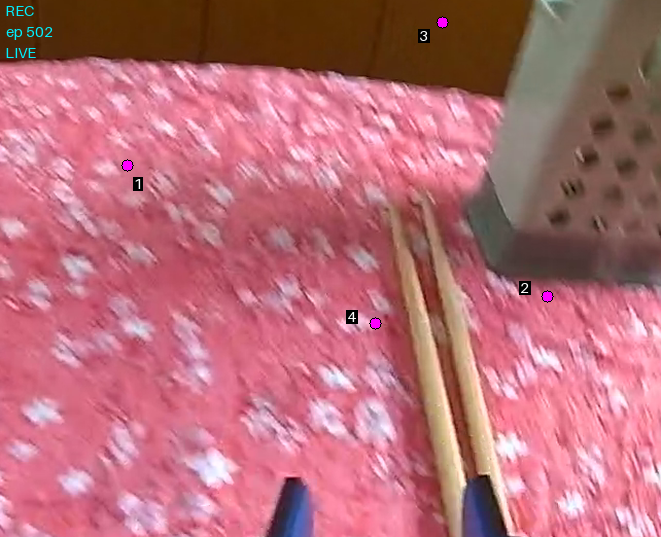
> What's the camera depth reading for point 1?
About 0.279 m.
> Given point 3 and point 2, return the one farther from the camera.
It's point 3.
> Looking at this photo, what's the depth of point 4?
It's 0.224 m away.
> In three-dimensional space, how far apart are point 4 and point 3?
About 1.275 m.
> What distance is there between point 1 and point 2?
I get 0.194 m.
